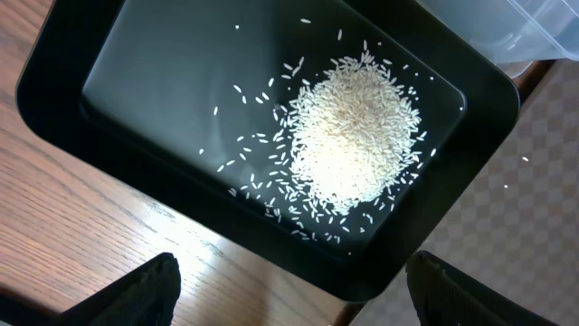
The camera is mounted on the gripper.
Question: How far forward must the end effector still travel before its fingertips draw level with the black tray at (118, 54), in mm?
Answer: 141

Question: The black tray at (118, 54) on the left side of the tool?
Answer: yep

